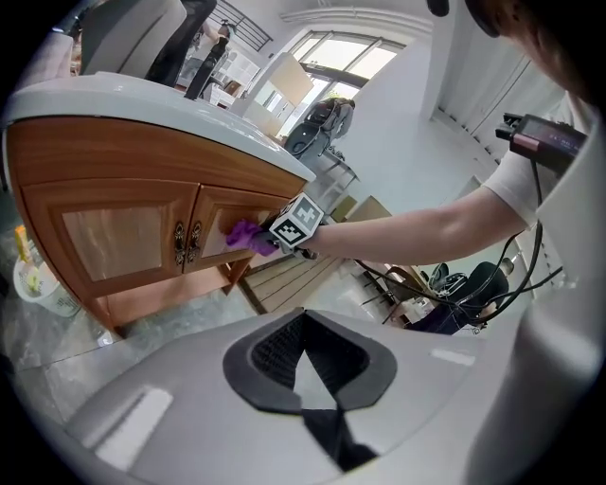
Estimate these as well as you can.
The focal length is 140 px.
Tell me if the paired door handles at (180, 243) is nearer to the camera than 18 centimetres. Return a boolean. False
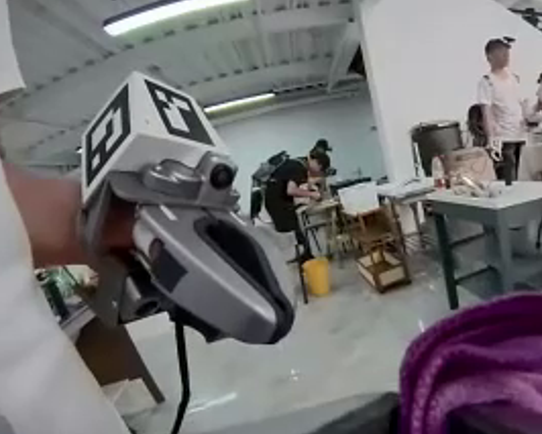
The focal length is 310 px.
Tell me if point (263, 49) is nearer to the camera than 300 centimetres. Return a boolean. False
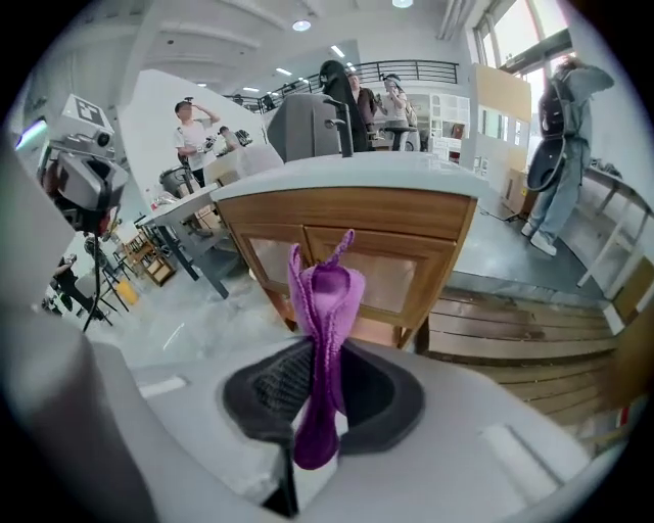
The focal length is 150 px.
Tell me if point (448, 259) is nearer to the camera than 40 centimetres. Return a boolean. True
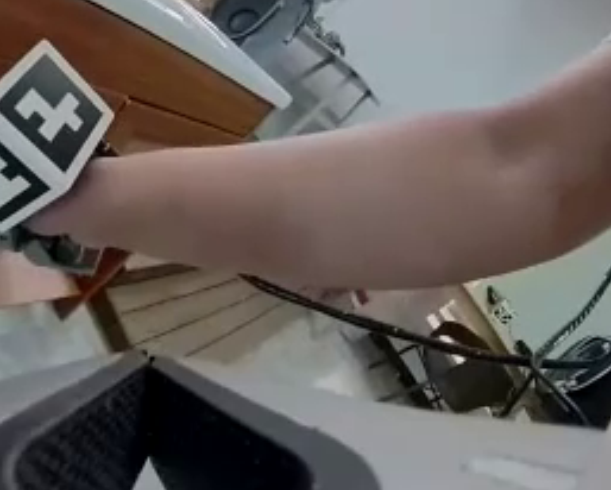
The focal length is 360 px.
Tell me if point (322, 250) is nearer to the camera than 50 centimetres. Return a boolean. True
